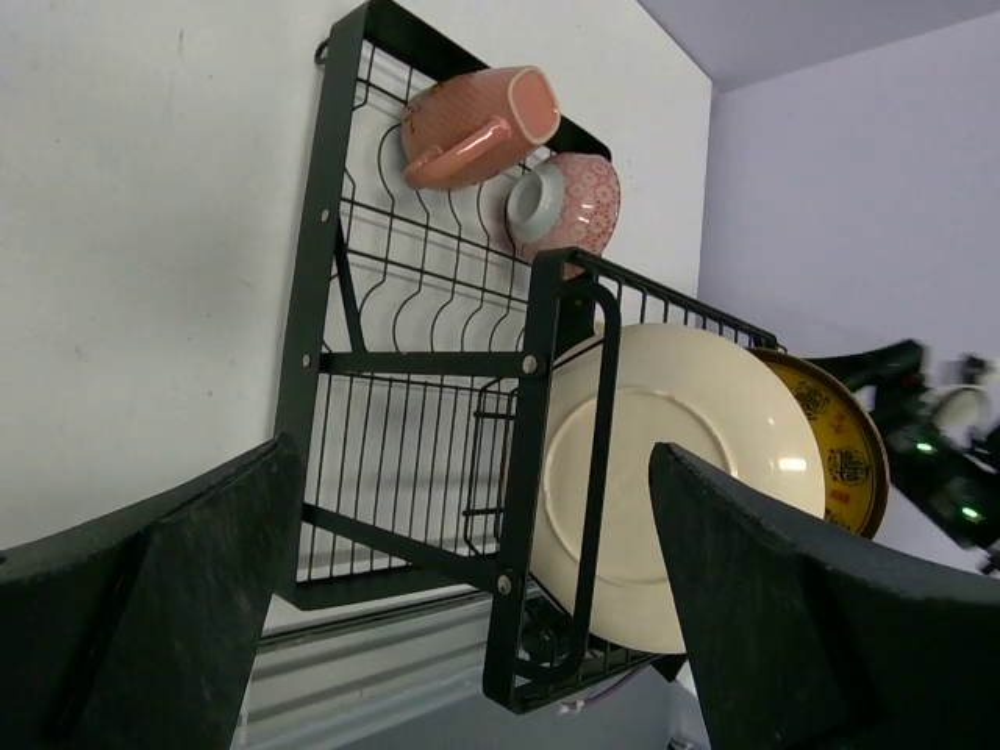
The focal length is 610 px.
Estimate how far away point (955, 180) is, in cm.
74.7
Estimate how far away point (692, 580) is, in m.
0.12
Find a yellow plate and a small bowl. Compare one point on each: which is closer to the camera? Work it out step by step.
Yellow plate: pixel (852, 449), depth ≈ 33.8 cm
Small bowl: pixel (564, 203), depth ≈ 51.0 cm
Depths: 33.8 < 51.0
Closer: yellow plate
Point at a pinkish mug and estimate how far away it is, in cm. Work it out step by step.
Position in the image: (480, 121)
Edge pixels: (403, 145), (556, 107)
Apparent size = √((556 - 403)² + (145 - 107)²) = 158 px
Physical size ≈ 11.8 cm
Depth = focal length · physical size / apparent size = 610 · 11.8 / 158 = 45.6 cm
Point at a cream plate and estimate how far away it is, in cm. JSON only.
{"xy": [696, 391], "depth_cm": 26.2}
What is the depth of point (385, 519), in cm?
50.5
